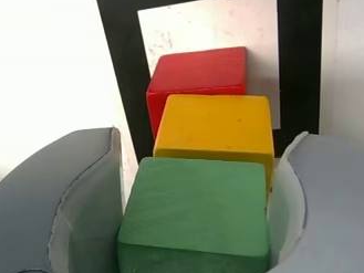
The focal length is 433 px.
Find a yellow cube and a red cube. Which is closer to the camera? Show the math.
Yellow cube: at (211, 127), depth ≈ 15.5 cm
Red cube: at (198, 76), depth ≈ 18.4 cm
Compare the depths: 15.5 < 18.4
Answer: yellow cube
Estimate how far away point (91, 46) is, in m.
0.217
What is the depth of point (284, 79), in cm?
20.5
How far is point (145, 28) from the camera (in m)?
0.206
